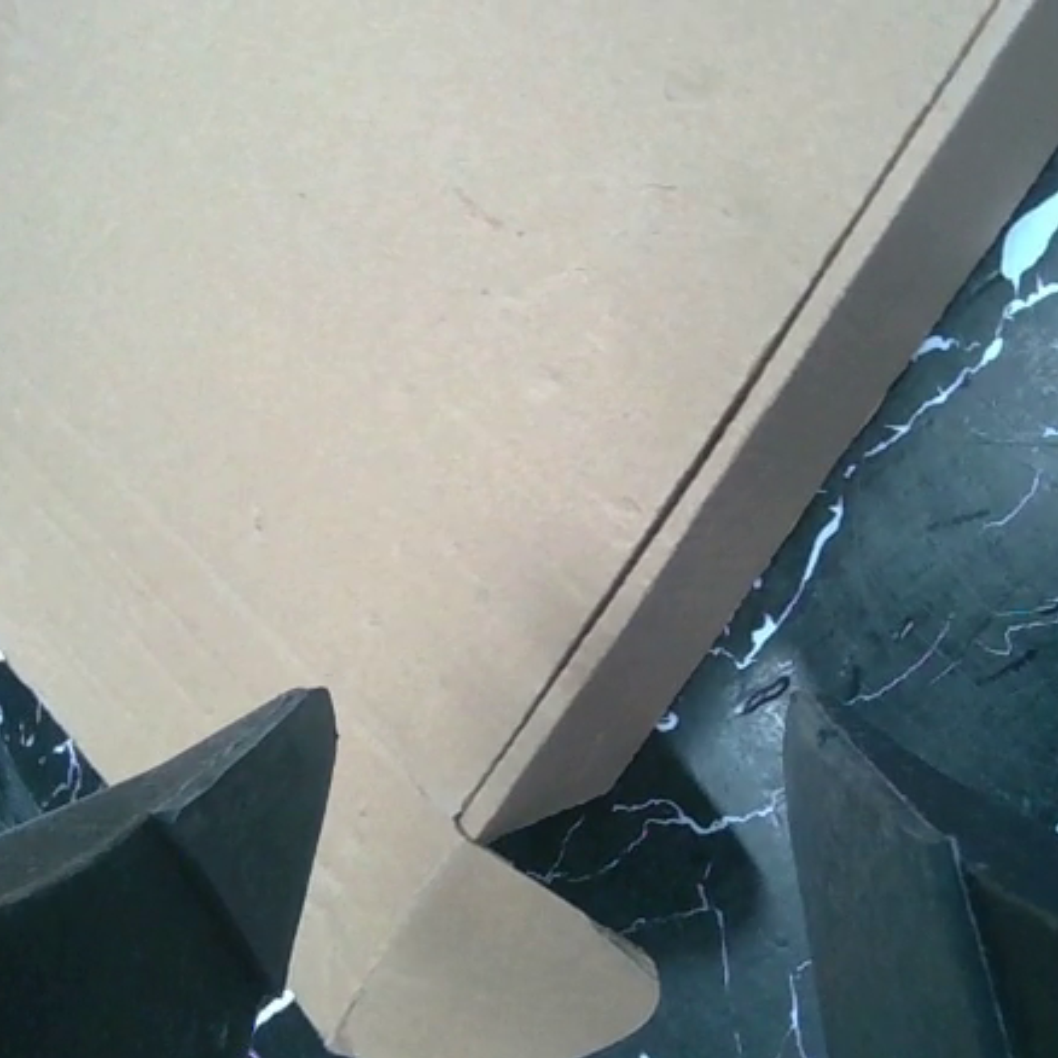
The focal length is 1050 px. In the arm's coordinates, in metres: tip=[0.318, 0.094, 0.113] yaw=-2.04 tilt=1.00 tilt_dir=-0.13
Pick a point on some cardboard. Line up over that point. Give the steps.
Cardboard: at (358, 336)
Going straight down, the gripper lands at: (766, 683)
Error right in the picture: about -0.065 m
Error up in the picture: about 0.073 m
Picture right, in the arm's axes = (cos(yaw), sin(yaw)) = (cos(-2.04), sin(-2.04)) = (-0.452, -0.892)
Picture up, in the arm's axes = (-sin(yaw), cos(yaw)) = (0.892, -0.452)
Move = error right * picture right + error up * picture up = -0.065 * (-0.452, -0.892) + 0.073 * (0.892, -0.452) = (0.094, 0.025) m
Goal = tip + move = (0.318, 0.094) + (0.094, 0.025) = (0.412, 0.119) m
Length of the move = sqrt(0.094^2 + 0.025^2) = 0.097 m
Already lined up (within 0.02 m)? 0.097 >= 0.02, so no
